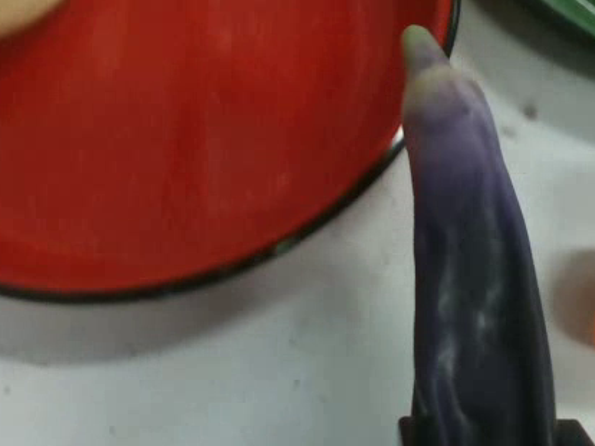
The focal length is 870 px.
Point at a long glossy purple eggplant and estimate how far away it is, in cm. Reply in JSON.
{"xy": [482, 361], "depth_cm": 16.8}
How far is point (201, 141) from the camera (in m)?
0.330
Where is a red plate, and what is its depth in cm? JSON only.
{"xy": [150, 141], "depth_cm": 33.2}
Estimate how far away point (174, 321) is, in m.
0.308
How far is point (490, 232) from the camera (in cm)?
17.7
